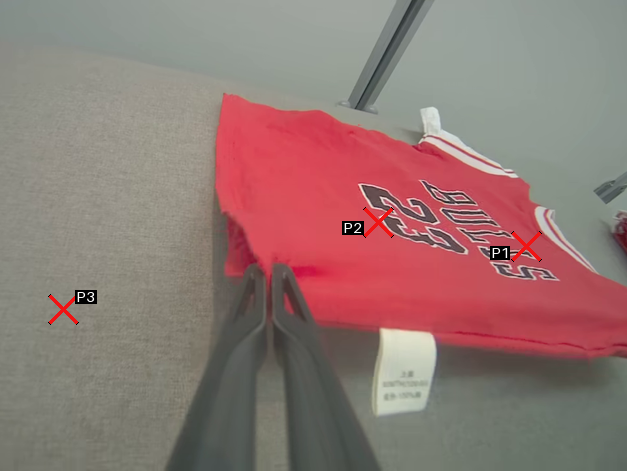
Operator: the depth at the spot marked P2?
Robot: 10.9 in.
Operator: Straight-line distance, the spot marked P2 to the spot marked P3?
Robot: 9.2 in.
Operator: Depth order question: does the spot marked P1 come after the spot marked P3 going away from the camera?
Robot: Yes.
